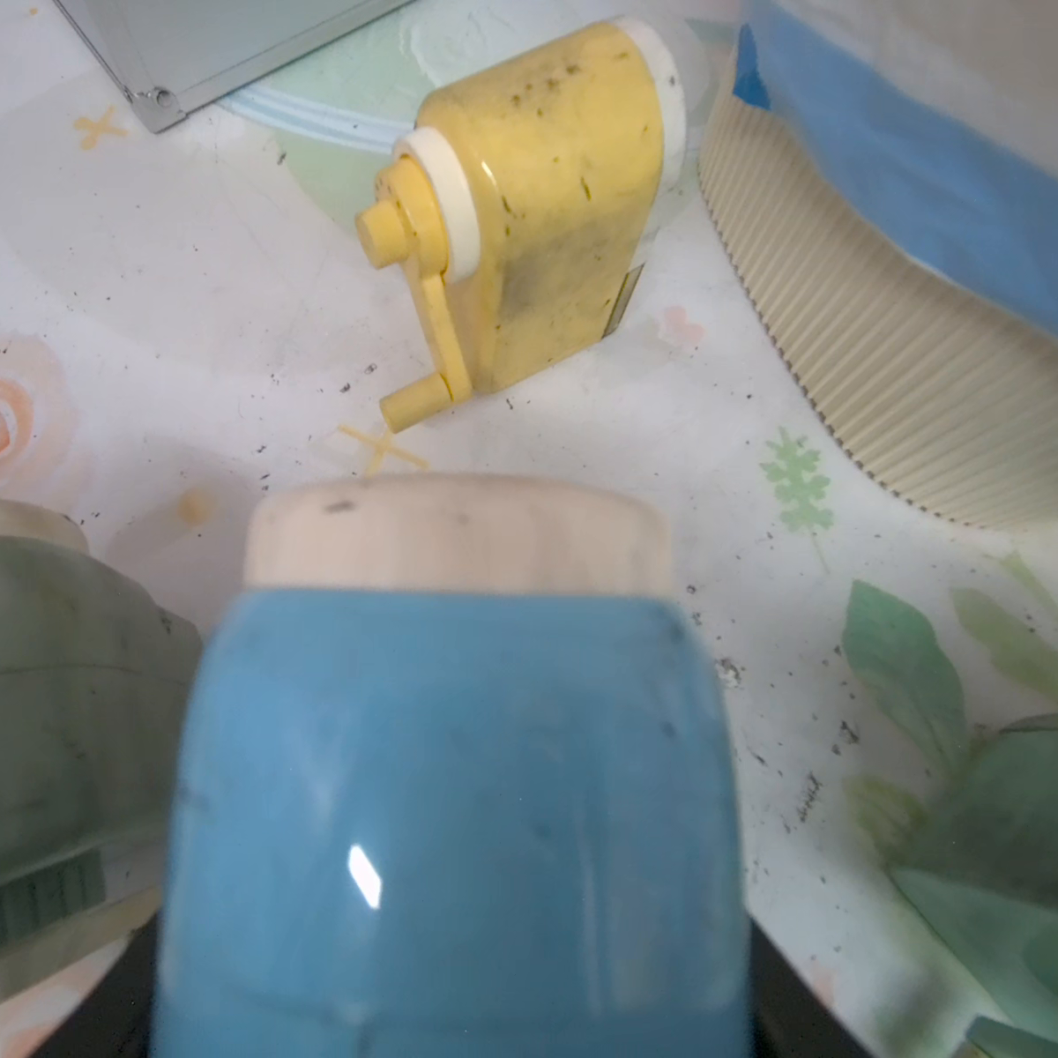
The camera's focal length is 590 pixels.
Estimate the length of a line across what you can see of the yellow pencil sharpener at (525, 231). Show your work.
Physical span ≈ 8.8 cm
Endpoints: (462, 79), (576, 351)
Apparent span = √((576 − 462)² + (351 − 79)²) = 295 px
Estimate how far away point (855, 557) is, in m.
0.197
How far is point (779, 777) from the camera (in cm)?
17.4
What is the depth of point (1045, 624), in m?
0.190
